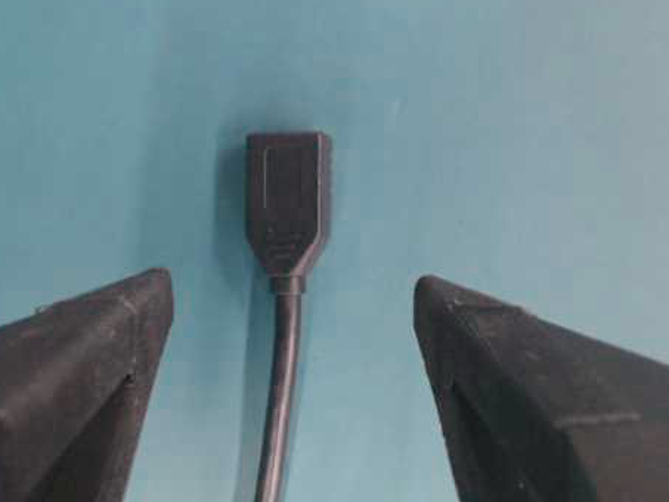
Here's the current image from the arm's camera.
<question>Estimate the distance between the camera and pixel (244, 182).</question>
<answer>about 223 mm</answer>
<question>What's the range from the camera to pixel (609, 279)?</question>
<answer>about 229 mm</answer>
<question>Is pixel (426, 99) less than 550 mm away from where the picture was taken? Answer yes or no.</question>
<answer>yes</answer>
<question>How far from the camera would you say pixel (149, 76) is?</question>
<answer>about 221 mm</answer>
<question>From this vantage point, how far off is pixel (359, 92)?</question>
<answer>about 224 mm</answer>
<question>How far away does pixel (426, 397) sit from the point where this was shot?</question>
<answer>about 228 mm</answer>
<question>What depth would a depth sensor at the camera report for pixel (445, 141)?</question>
<answer>about 226 mm</answer>
